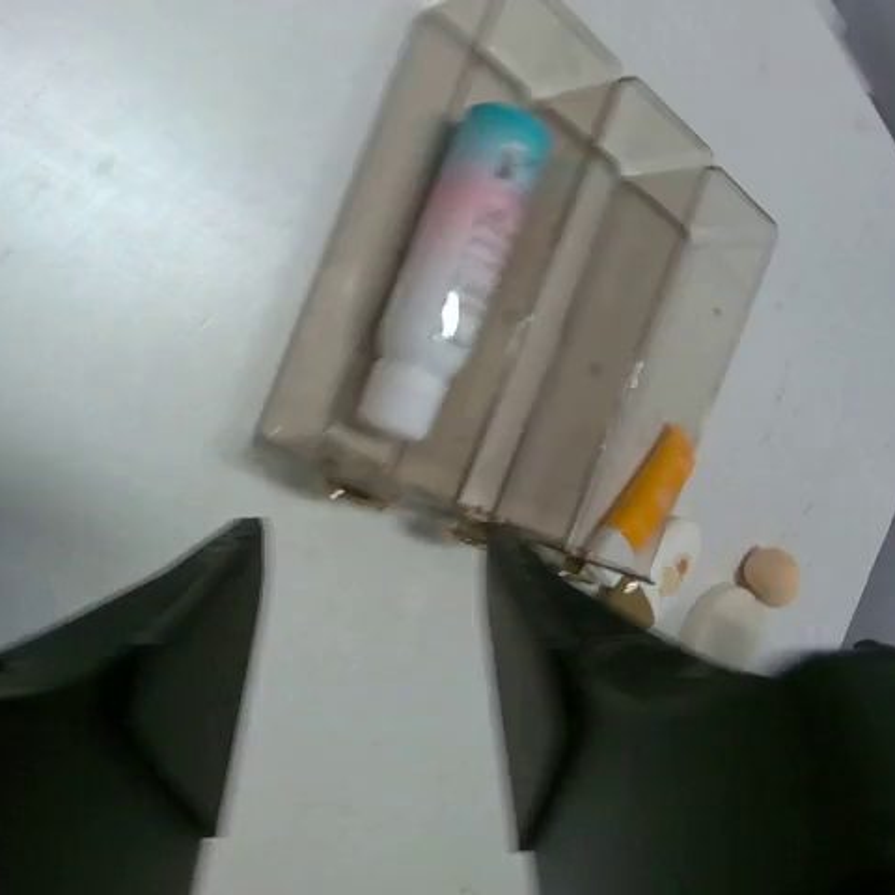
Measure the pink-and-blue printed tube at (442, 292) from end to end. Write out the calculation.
Real size ~ 15.9 cm
Opposite edges: (387, 434), (514, 107)
Size in the image = sqrt((514 - 387)**2 + (434 - 107)**2) = 351 px
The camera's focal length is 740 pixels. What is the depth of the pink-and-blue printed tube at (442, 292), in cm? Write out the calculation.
Distance = focal length * real size / size in the image = 740 * 15.9 / 351 = 33.5 cm
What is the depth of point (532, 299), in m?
0.413
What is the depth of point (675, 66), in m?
0.434
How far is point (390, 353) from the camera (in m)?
0.333
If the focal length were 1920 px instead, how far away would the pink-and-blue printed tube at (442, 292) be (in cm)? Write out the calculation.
Distance = focal length * real size / size in the image = 1920 * 15.9 / 351 = 87.0 cm
